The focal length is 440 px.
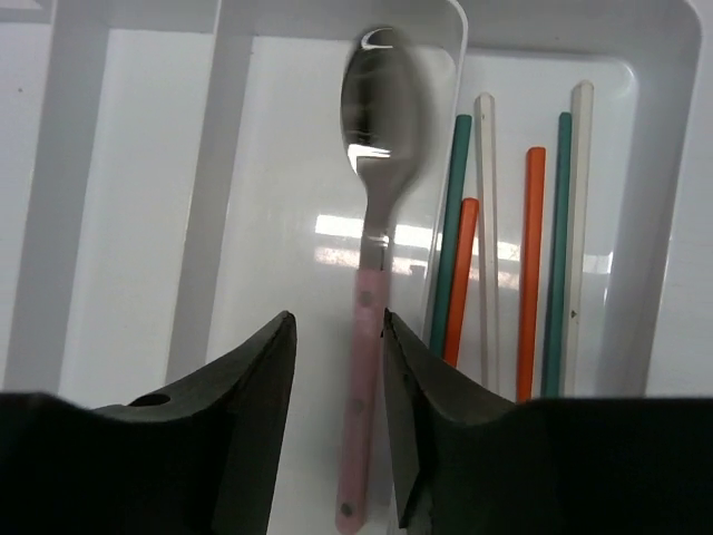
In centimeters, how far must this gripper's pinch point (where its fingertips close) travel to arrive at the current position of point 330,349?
5.3

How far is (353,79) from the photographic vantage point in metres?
0.18

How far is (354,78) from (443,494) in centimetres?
16.2

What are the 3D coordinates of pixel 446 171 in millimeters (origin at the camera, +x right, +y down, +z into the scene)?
(39, -44, 188)

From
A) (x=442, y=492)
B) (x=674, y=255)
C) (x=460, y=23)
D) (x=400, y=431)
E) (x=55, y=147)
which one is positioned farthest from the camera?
(x=55, y=147)

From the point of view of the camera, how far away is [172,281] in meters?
0.21

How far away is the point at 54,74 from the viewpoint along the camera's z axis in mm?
198

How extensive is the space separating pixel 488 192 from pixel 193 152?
14.1 centimetres

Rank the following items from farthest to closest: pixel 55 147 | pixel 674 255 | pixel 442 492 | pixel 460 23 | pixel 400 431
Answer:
pixel 55 147 → pixel 674 255 → pixel 460 23 → pixel 400 431 → pixel 442 492

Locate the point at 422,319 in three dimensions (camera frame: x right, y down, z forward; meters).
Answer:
(0.029, 0.020, 0.190)

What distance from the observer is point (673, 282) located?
0.18 meters

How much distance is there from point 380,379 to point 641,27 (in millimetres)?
171

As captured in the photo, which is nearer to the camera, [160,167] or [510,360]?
[510,360]

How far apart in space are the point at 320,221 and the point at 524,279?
0.308 ft

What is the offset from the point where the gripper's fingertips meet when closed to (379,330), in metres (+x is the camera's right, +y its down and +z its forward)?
(0.016, 0.008, 0.040)

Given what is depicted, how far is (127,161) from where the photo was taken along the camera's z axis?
0.22 m

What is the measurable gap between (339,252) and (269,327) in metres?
0.08

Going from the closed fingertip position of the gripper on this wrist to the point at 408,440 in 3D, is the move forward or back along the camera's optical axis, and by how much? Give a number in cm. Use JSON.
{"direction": "back", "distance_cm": 6.8}

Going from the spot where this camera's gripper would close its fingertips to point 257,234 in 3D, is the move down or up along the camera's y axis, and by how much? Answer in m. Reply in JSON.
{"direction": "up", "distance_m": 0.035}

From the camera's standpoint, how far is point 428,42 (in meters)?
0.18

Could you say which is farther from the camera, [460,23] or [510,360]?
[510,360]

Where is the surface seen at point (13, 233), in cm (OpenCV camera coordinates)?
(-18.3, -2.2, 23.0)

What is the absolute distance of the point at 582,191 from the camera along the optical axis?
0.601 ft

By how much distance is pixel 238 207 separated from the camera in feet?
0.68

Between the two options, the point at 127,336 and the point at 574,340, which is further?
the point at 127,336

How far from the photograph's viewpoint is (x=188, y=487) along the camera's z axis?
60mm

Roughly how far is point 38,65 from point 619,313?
309 mm
